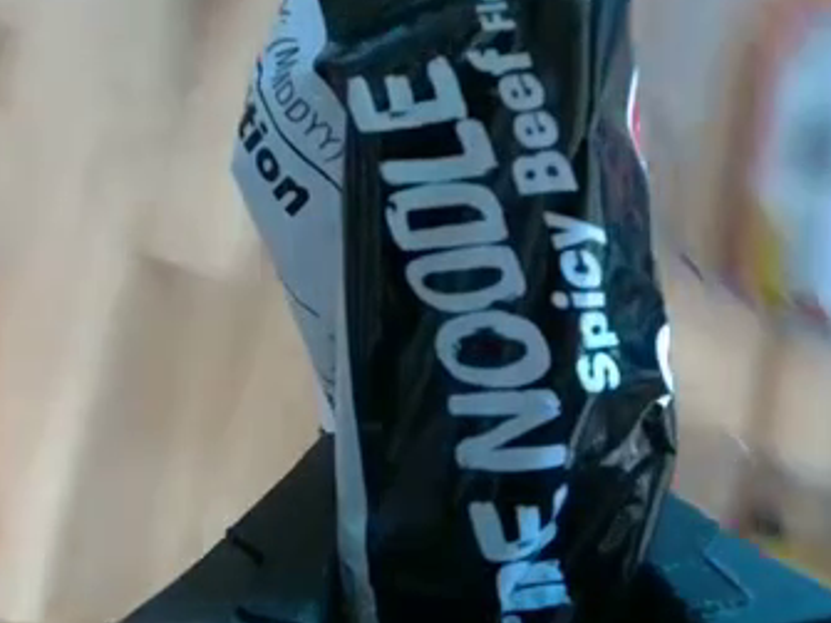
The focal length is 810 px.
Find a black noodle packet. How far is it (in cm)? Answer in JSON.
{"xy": [442, 170], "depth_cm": 6.2}
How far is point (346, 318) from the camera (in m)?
0.065
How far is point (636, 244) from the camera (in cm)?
6.3
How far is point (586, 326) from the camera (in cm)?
6.2
